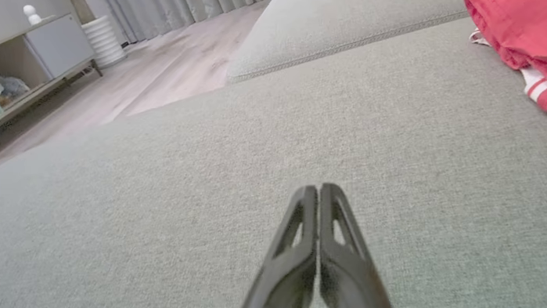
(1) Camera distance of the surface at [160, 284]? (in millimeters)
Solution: approx. 234mm
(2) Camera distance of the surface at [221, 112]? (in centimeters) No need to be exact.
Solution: approx. 41cm
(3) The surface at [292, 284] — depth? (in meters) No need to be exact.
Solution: approx. 0.07m
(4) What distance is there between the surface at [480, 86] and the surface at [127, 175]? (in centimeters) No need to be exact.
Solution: approx. 30cm
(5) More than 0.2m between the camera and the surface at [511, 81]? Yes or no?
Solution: yes
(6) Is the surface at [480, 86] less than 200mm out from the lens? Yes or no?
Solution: no
